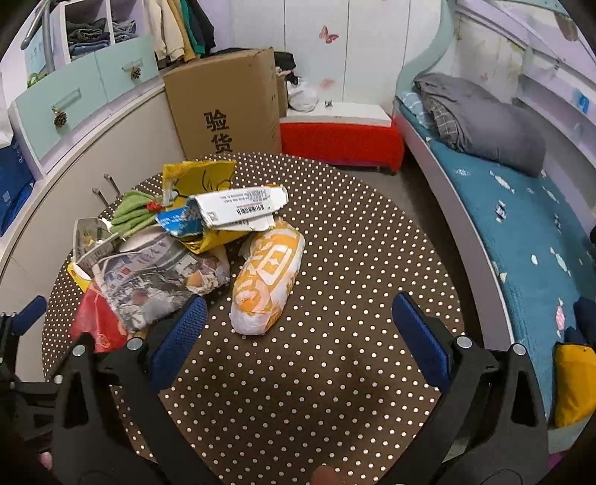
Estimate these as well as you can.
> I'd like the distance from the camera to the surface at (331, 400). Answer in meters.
Looks like 0.143 m.
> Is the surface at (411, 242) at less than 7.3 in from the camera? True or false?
false
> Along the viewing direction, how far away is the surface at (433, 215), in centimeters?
It's about 122.1 cm away.
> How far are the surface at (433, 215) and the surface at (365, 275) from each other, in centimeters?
About 125.4 cm apart.
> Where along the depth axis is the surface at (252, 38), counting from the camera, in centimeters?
107.7 cm.
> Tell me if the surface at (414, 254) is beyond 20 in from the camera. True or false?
false
